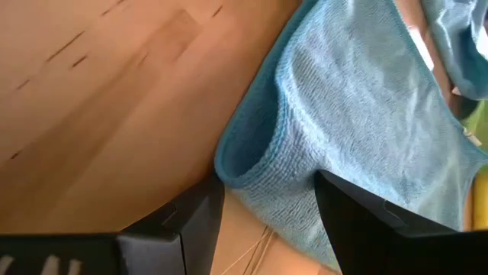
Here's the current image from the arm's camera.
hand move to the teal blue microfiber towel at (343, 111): right: 5.0 centimeters, up: 1.7 centimeters, forward: 5.4 centimeters
